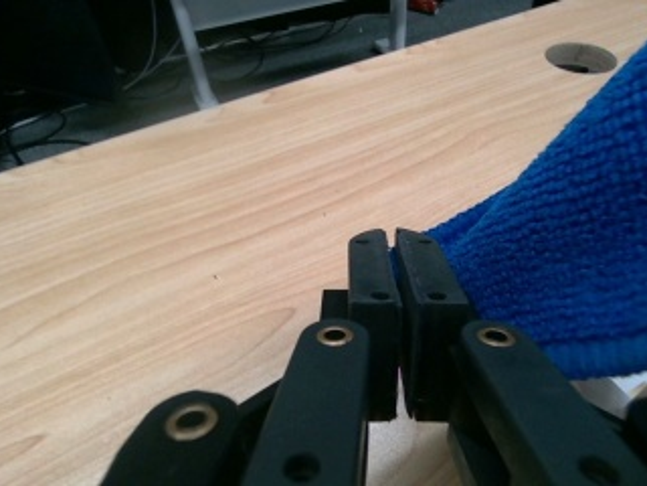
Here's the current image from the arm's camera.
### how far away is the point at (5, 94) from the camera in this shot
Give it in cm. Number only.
153.6

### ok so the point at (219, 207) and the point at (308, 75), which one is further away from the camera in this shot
point at (308, 75)

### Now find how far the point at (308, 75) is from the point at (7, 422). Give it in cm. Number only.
162.5

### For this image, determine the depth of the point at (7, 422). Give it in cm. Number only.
16.4

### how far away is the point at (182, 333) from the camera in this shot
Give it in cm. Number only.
18.2

